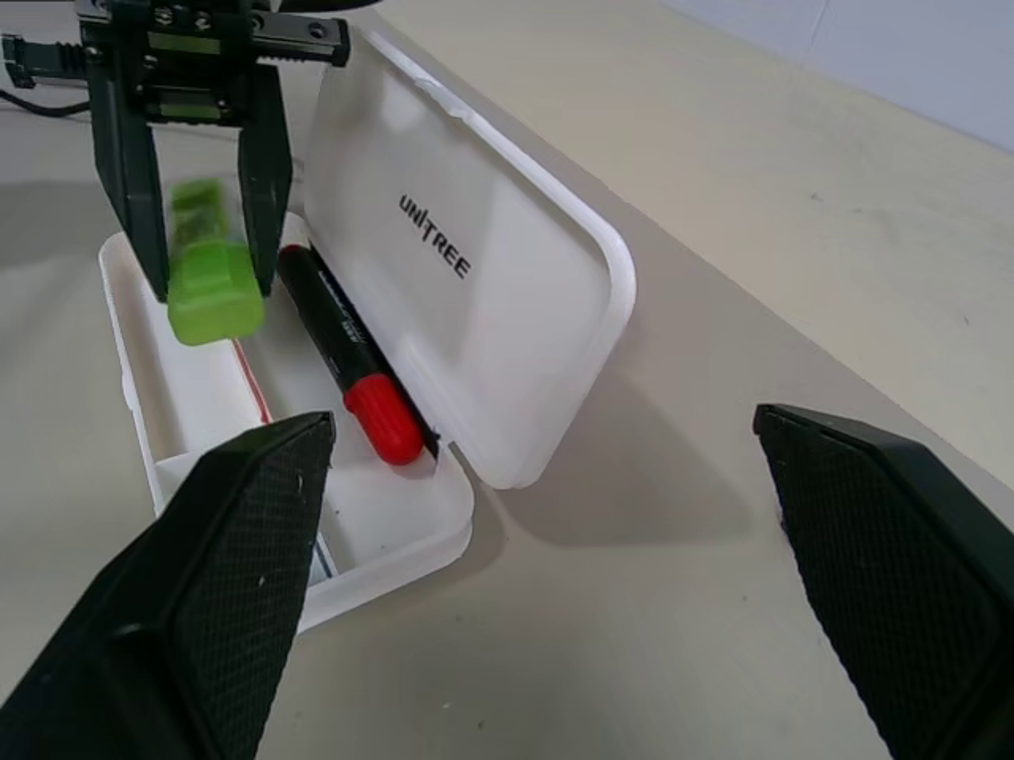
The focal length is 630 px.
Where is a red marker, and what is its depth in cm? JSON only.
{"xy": [371, 395], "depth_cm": 21.0}
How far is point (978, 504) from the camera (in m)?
0.065
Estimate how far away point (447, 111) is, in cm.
19.2
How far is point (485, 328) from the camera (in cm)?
18.7
